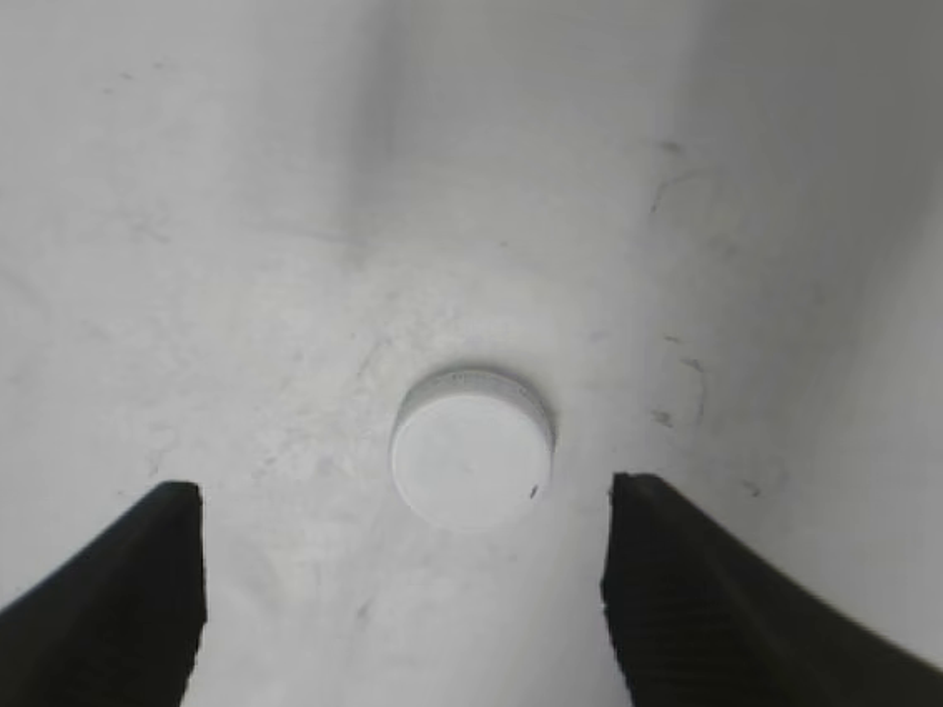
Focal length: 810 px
fingertips → the white cap seen at x=471, y=449 (cm)	7.5
